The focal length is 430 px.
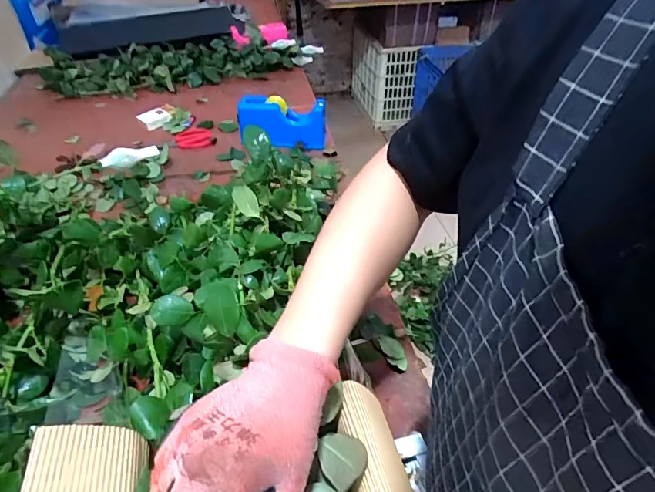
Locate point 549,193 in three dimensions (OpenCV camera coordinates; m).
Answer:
(0.102, -0.024, 0.196)

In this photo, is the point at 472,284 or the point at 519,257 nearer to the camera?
the point at 519,257

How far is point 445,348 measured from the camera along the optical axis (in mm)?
299

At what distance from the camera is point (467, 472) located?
0.796 feet

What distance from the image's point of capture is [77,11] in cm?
191.9

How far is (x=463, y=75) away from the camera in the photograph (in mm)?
303

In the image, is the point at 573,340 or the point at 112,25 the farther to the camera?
the point at 112,25

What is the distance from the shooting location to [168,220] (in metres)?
0.611

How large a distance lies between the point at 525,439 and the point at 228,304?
250mm

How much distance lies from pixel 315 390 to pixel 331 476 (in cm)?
7.7

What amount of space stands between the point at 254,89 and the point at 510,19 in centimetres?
132.6

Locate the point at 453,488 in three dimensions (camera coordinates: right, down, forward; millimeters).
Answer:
(76, 146, 258)

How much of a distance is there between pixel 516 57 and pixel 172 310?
349 millimetres

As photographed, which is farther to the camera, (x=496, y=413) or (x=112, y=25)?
(x=112, y=25)

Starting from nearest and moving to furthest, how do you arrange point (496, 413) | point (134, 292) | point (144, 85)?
point (496, 413)
point (134, 292)
point (144, 85)

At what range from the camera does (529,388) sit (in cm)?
19.3

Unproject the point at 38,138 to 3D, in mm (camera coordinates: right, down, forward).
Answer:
(-892, -331, 1319)

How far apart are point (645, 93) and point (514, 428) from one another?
153 millimetres

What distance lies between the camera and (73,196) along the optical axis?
883mm

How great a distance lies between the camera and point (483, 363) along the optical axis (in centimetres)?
23.1

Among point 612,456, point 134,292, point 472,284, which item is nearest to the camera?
point 612,456

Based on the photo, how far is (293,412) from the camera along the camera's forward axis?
0.265 meters
